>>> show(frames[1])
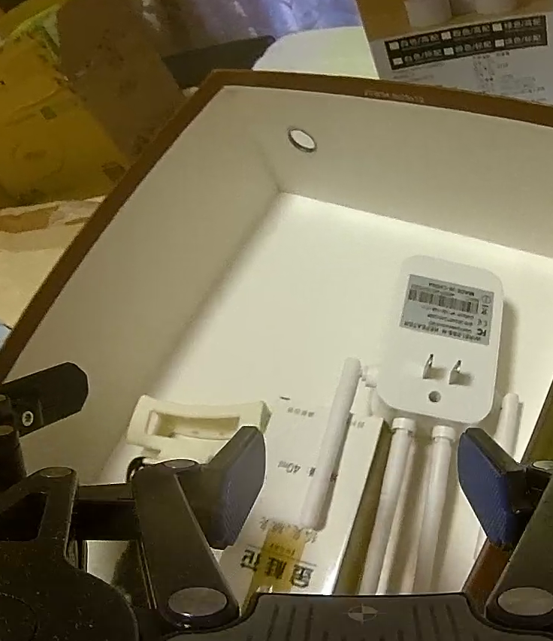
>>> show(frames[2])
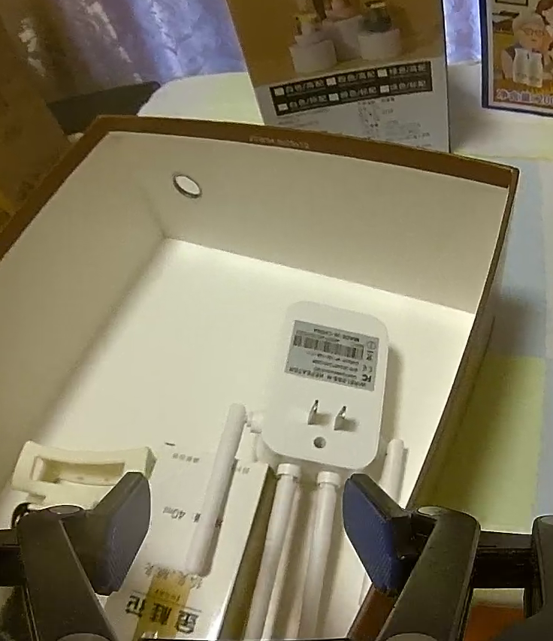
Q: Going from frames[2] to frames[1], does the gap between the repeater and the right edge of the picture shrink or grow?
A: shrink
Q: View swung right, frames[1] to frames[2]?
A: yes
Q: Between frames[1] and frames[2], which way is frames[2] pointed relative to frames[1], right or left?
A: right
